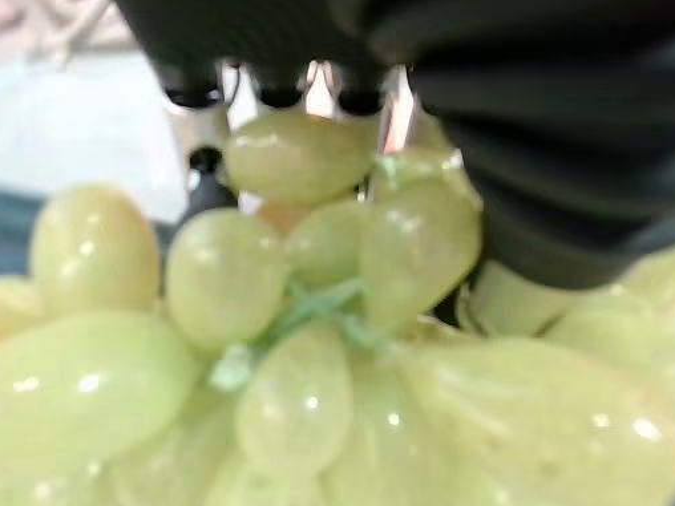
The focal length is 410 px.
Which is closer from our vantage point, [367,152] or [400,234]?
[400,234]

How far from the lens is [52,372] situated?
0.235 ft

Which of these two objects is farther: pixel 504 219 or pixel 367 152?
pixel 367 152

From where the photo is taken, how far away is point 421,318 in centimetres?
9.2

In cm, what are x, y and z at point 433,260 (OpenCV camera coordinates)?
(1.8, 0.2, 7.8)

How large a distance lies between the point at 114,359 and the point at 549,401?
7.8 centimetres

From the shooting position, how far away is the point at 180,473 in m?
0.08

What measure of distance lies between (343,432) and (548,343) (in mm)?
44

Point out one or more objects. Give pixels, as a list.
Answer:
- grapes (286,375)

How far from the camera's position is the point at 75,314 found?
0.265 feet

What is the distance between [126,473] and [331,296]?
5.4 centimetres

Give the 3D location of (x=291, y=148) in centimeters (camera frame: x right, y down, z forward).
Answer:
(-1.1, -2.5, 10.3)

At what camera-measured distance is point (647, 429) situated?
0.221ft

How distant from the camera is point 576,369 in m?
0.07

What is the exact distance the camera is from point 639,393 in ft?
0.23

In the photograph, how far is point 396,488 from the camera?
8.5 centimetres

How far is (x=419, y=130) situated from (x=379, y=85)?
2.1 centimetres
